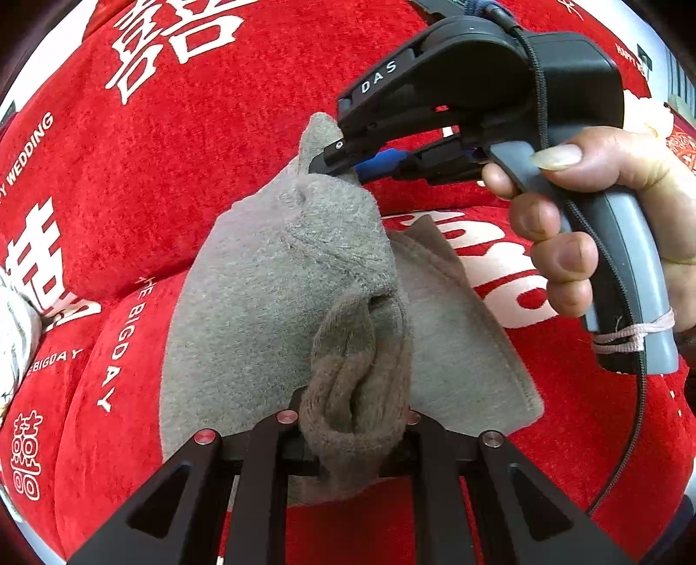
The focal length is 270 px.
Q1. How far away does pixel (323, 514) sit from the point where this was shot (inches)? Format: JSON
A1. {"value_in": 4.6}

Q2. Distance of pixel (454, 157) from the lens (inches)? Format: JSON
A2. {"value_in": 5.5}

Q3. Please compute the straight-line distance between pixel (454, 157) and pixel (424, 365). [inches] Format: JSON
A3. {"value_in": 5.4}

